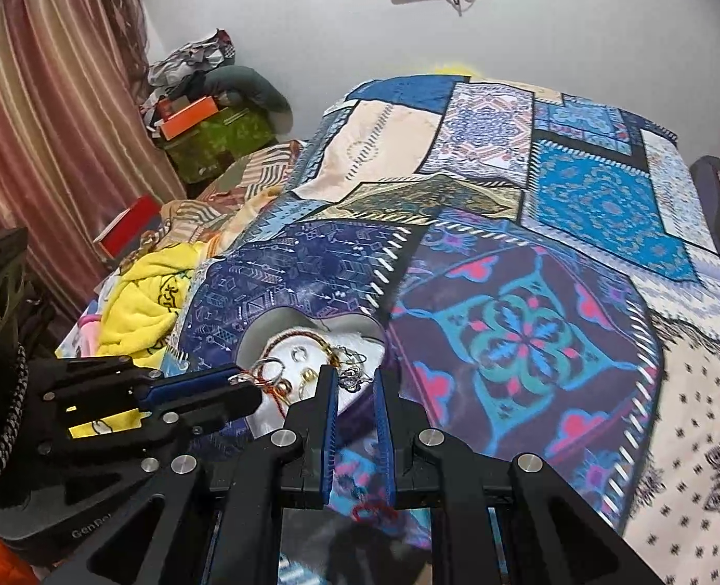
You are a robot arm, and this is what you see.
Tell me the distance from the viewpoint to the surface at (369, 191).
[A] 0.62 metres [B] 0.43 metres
[B]
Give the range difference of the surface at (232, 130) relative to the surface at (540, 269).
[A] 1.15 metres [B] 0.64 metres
[A]
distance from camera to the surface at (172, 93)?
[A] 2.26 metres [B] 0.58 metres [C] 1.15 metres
[C]
